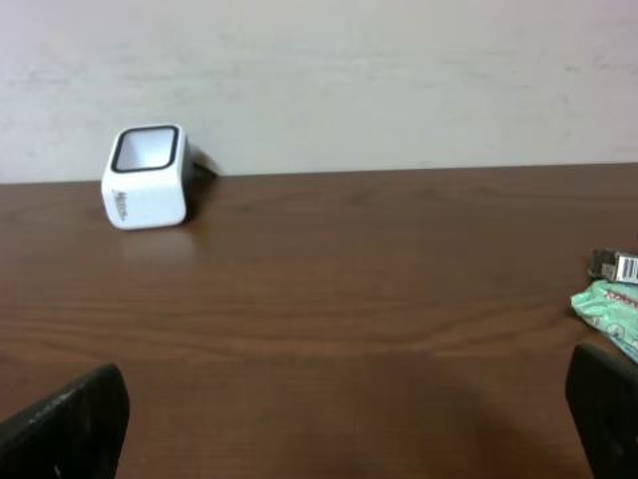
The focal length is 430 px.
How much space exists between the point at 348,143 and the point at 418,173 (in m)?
0.11

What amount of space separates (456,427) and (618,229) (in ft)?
1.06

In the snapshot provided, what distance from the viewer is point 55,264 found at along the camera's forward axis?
1.518 ft

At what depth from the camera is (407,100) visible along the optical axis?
1.839 ft

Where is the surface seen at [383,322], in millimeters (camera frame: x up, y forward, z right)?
(-68, 351, 53)

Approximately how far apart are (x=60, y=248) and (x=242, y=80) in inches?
11.62

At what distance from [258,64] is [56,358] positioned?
39.6 centimetres

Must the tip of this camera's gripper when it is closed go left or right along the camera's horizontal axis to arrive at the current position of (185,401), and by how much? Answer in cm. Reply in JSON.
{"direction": "left", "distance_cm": 9.6}

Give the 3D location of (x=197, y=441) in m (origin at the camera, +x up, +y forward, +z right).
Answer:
(-0.127, 0.274, -0.076)

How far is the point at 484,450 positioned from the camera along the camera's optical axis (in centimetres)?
25.2

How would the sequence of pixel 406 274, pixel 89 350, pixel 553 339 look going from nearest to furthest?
1. pixel 553 339
2. pixel 89 350
3. pixel 406 274

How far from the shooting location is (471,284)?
386 mm

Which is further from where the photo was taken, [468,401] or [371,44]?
[371,44]

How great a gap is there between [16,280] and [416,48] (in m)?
0.51

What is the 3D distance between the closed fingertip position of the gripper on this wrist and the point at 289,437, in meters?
0.20

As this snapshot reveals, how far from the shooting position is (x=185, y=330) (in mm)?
362

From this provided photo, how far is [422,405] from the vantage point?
283 mm

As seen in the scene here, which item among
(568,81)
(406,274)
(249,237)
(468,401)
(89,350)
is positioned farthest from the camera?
(568,81)

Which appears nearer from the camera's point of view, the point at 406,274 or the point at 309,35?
the point at 406,274

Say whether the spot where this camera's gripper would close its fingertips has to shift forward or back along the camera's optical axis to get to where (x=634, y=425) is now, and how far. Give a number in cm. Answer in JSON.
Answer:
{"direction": "back", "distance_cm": 2.4}

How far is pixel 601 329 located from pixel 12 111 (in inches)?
28.85

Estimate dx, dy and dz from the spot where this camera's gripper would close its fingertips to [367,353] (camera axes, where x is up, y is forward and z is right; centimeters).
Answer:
(-5.2, 23.1, 3.3)

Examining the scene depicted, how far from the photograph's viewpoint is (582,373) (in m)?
0.08

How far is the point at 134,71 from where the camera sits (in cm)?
56.0

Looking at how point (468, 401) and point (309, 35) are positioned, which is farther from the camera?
point (309, 35)

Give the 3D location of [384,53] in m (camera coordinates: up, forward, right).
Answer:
(0.230, 0.530, 0.082)

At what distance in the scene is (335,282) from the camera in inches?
15.83
